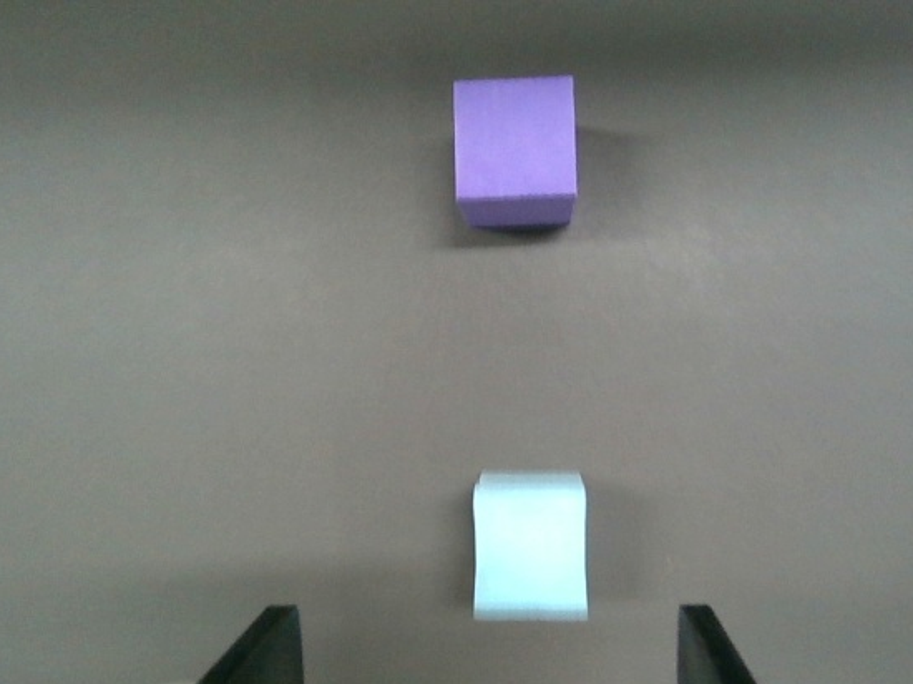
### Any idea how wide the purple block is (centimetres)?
6.1

